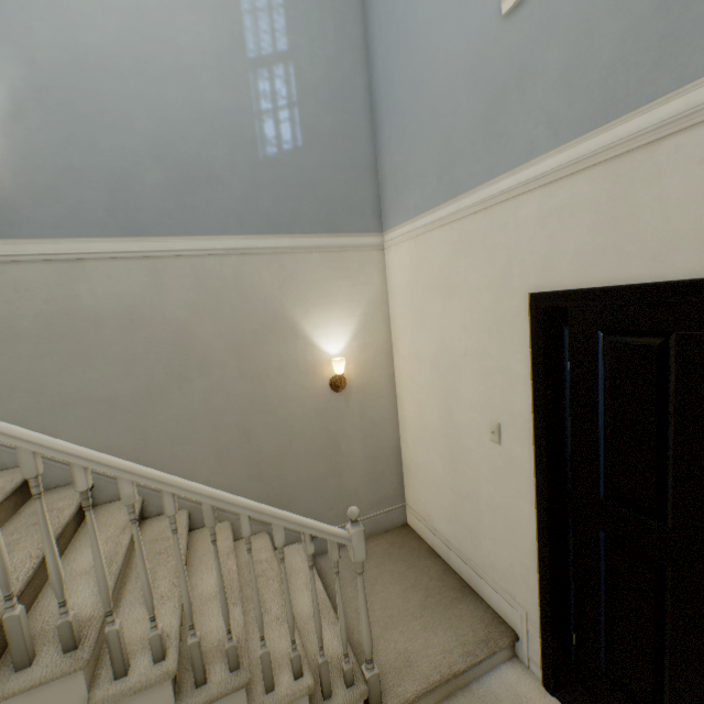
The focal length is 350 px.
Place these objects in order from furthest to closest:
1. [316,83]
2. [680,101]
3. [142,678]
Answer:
[316,83] > [142,678] > [680,101]

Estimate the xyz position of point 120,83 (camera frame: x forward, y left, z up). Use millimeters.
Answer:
(2152, 1416, 1645)

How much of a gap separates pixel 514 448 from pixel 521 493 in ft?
0.81

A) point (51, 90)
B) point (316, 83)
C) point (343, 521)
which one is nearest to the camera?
point (51, 90)

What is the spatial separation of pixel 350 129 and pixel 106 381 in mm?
2517

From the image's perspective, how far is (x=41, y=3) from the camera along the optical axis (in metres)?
1.99

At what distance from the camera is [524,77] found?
61.8 inches

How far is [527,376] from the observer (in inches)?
70.0

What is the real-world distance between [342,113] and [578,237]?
210cm

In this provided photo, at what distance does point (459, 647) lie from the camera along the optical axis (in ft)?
6.70

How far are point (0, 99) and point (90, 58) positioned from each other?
1.78 feet

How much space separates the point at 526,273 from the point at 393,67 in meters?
1.86

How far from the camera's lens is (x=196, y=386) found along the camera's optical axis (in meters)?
2.46

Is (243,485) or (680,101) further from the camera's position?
(243,485)

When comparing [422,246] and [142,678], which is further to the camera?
[422,246]

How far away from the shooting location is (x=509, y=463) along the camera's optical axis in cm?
197

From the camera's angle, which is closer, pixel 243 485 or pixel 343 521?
pixel 243 485

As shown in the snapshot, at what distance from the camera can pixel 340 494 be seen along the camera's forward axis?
2955mm

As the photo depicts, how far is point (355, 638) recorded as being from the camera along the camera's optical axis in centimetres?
216

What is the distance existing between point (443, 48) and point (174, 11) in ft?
5.64

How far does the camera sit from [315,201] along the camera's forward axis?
105 inches

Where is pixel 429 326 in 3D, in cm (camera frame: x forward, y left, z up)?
(249, -55, 18)

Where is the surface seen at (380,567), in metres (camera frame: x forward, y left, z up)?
(2.72, -0.22, -1.66)
